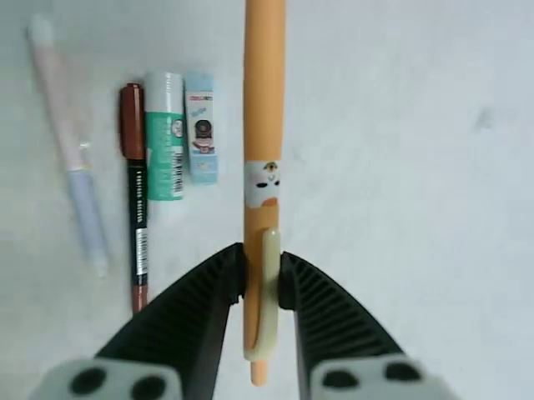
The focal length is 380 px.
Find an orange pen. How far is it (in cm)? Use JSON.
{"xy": [263, 126], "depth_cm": 11.0}
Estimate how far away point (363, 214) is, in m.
0.255
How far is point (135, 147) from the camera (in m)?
0.212
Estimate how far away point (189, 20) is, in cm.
21.0
